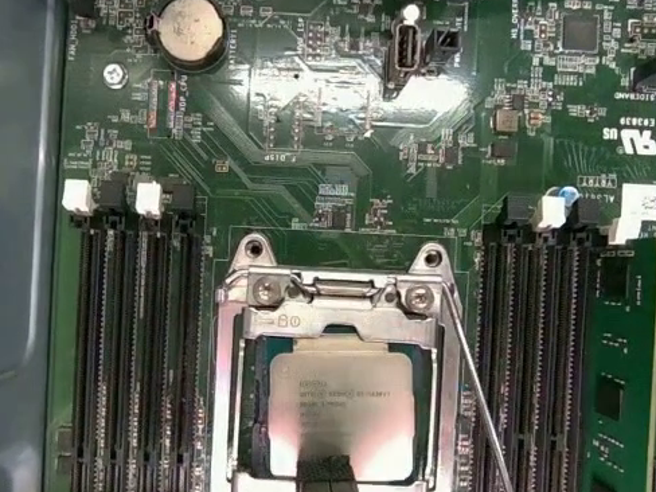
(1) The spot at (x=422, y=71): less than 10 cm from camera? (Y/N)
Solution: N
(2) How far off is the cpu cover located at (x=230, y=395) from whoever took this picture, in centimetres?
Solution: Its depth is about 16.1 cm.
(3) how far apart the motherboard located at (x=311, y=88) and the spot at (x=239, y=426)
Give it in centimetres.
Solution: Roughly 10.8 cm.
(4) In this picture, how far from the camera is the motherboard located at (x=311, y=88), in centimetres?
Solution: I'd estimate 17.0 cm.
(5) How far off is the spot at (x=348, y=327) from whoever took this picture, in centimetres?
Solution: Somewhere near 16.1 cm.
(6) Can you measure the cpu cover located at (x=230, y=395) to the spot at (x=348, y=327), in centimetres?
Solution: It comes to 4.2 cm.
